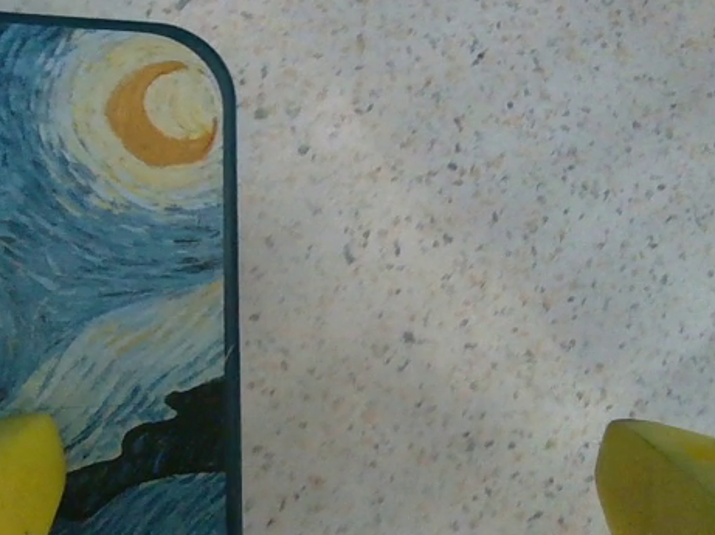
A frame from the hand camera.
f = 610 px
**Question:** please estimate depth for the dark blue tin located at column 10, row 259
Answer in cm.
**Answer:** 9.5

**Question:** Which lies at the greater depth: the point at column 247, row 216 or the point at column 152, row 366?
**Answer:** point at column 247, row 216

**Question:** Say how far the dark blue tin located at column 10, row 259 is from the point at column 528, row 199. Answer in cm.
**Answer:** 16.4

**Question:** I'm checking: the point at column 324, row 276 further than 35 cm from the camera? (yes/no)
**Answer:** no

